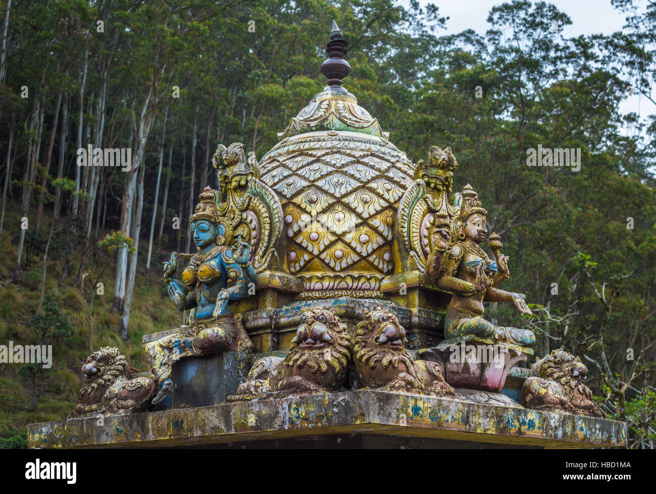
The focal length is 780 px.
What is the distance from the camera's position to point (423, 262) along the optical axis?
17.5 feet

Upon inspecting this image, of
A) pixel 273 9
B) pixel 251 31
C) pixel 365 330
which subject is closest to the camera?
pixel 365 330

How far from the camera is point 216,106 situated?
30531 millimetres

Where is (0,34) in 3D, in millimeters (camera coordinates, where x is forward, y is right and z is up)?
(24328, -10286, 6683)

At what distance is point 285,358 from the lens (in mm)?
4438

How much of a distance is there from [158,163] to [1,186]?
21.8 ft

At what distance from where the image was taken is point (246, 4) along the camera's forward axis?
30.4m

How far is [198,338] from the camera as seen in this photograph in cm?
496

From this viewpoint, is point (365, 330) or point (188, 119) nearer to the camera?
point (365, 330)

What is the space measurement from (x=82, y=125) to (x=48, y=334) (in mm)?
9524

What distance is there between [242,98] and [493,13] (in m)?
11.5

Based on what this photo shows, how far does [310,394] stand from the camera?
4152mm

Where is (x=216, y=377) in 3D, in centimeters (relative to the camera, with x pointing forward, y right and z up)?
(502, -72, -84)

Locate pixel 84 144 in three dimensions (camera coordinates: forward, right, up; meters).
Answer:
(29.62, -9.32, 3.93)

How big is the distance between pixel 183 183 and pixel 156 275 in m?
4.39

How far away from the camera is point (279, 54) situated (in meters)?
30.3

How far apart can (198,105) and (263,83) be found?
415 cm

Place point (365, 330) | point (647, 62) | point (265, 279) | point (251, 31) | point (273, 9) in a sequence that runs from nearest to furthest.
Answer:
1. point (365, 330)
2. point (265, 279)
3. point (647, 62)
4. point (251, 31)
5. point (273, 9)

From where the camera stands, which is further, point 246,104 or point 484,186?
point 246,104

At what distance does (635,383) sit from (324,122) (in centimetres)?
2476

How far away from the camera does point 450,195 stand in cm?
643

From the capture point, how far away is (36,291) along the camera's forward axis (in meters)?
25.5

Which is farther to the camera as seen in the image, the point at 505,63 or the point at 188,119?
the point at 188,119
